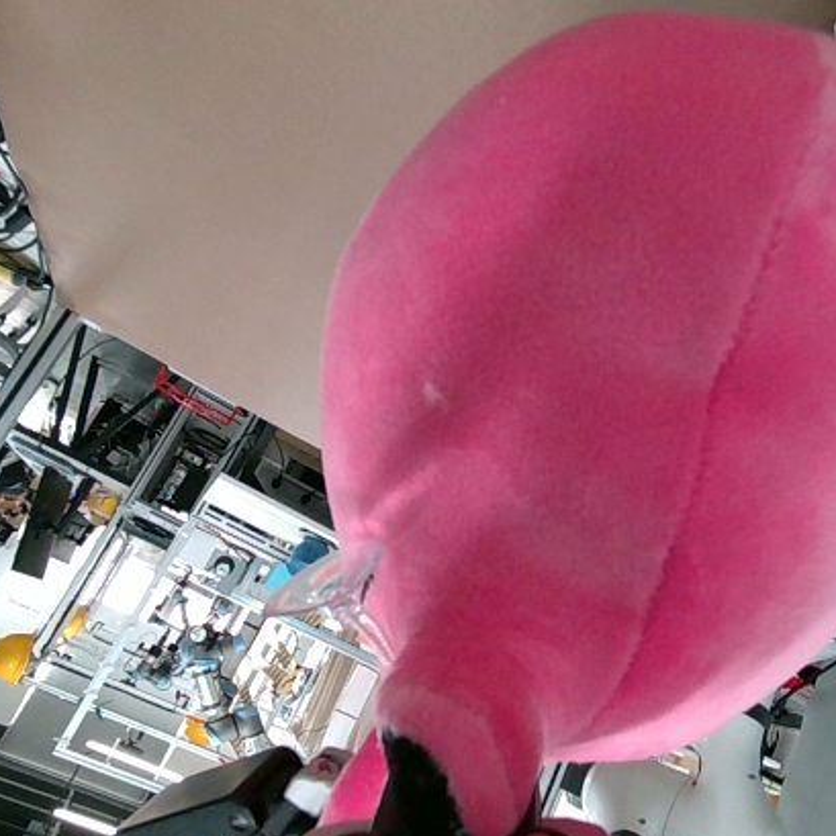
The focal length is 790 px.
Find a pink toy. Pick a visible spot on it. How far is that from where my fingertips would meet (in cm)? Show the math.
Where the fingertips would meet: pixel (465, 781), depth ≈ 16.4 cm
Pink toy: pixel (657, 315), depth ≈ 14.1 cm
Ahead = object depth - fingertip depth = 14.1 - 16.4 = -2.3 cm
Right of the fingertips ≈ 3.6 cm
Down from the fingertips ≈ -9.1 cm
Straight-line distance = sqrt(ahead^2 + right^2 + down^2) = sqrt((-2.3)^2 + 3.6^2 + (-9.1)^2) = 10.1 cm
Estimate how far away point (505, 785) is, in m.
0.12
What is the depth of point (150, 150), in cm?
72.7
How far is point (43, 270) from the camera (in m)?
1.19
